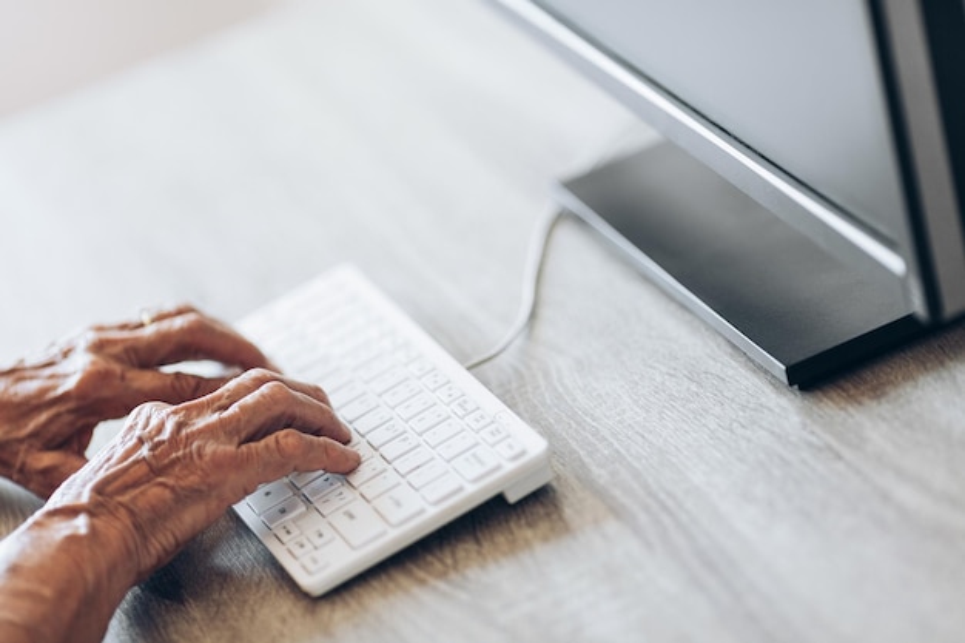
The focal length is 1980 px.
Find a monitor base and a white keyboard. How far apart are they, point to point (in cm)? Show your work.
Monitor base: at (742, 264), depth ≈ 112.1 cm
White keyboard: at (392, 434), depth ≈ 106.7 cm
Offset across the image ≈ 21.7 cm
Depth offset = 112.1 - 106.7 = 5.4 cm
Total distance = √(offset across the image² + depth offset²) = √(21.7² + 5.4²) = 22.4 cm
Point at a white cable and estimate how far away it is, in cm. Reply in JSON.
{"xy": [527, 289], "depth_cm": 119.3}
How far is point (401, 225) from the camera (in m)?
1.297
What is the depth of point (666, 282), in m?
1.135
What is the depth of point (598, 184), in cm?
124.4
